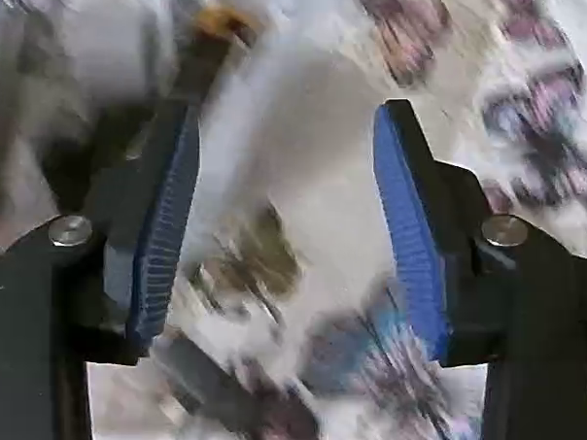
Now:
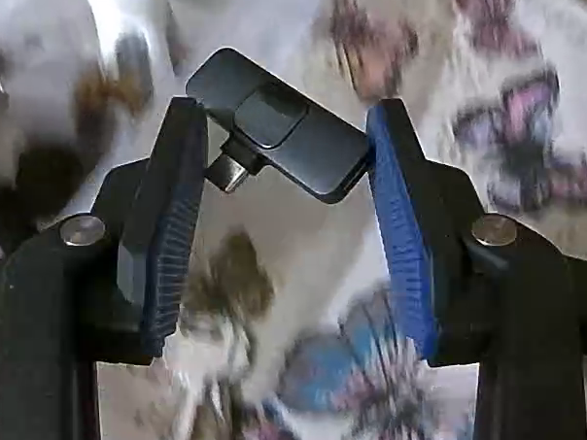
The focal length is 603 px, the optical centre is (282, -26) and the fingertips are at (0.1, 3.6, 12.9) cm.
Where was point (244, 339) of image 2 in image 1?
[269, 317]
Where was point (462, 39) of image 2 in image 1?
[494, 23]
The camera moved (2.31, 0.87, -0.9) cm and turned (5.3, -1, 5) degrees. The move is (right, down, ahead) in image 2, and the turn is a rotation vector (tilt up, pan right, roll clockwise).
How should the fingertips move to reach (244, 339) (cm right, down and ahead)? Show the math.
Match in image 1: (269, 317)
Lens distortion: too large to triangulate
Depth ≈ 18.4 cm
Right of the camera ≈ -1.3 cm
Down from the camera ≈ 12.9 cm
Offset = (right, down, depth) − fingertips = (-1.3, 12.9, 18.4) − (0.1, 3.6, 12.9) = (-1.4, 9.3, 5.5) cm
Between the fingers? no
